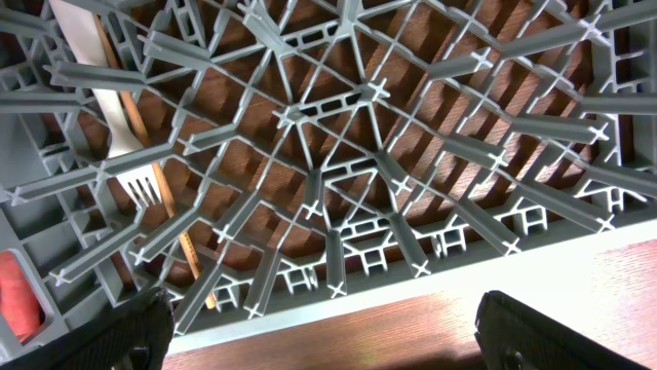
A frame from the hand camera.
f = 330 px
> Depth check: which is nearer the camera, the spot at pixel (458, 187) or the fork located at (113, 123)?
fork located at (113, 123)
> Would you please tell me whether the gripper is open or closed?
The gripper appears to be open, with its two dark fingers apart at the lower edge of the picture.
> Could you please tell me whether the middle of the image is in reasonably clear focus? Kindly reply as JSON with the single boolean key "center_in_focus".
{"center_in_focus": true}
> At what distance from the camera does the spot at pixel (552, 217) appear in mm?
273
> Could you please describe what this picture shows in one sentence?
A grey plastic rack with upright prongs sits on a wooden surface, with a white fork and a thin wooden stick lying beneath its grid on the left, a red object at the lower left, and dark gripper fingers at the bottom edge.
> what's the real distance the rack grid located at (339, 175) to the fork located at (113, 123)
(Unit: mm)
170
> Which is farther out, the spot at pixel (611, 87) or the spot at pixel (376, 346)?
spot at pixel (376, 346)
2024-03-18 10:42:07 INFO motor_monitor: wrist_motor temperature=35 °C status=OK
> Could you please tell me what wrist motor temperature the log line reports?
The log line reports a wrist motor temperature of 35 °C.
